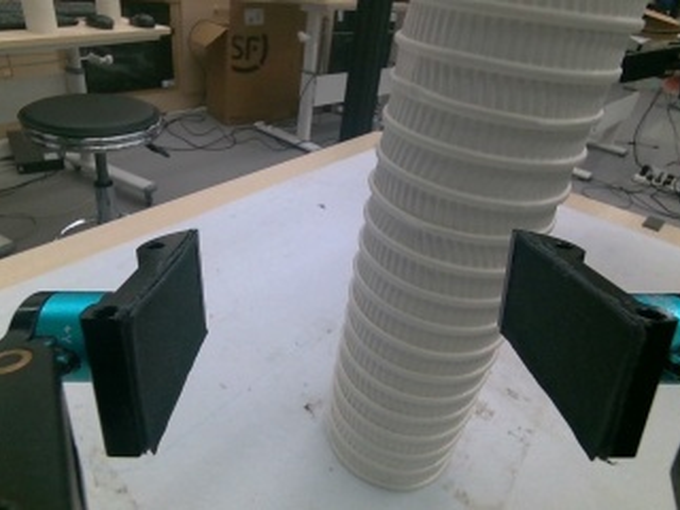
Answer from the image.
**Question:** Need depth of pixel x=451, y=470 from the camera.
**Answer:** 27.4 centimetres

**Question:** I need to know: is pixel x=619, y=211 nearer the camera than pixel x=45, y=217 is? Answer yes or no.
**Answer:** yes

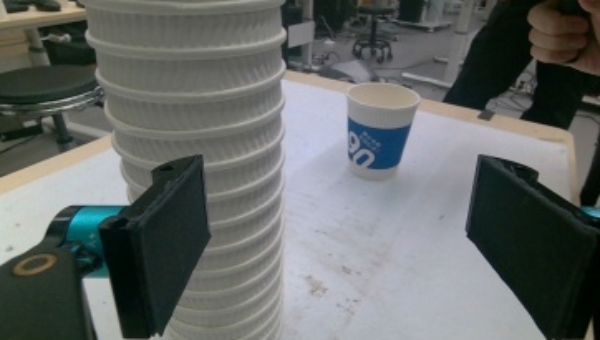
**Question:** Need depth of pixel x=232, y=181 from the camera.
**Answer:** 15.2 centimetres

**Question:** I need to know: is pixel x=396, y=48 nearer the camera than pixel x=431, y=170 is? Answer yes or no.
**Answer:** no

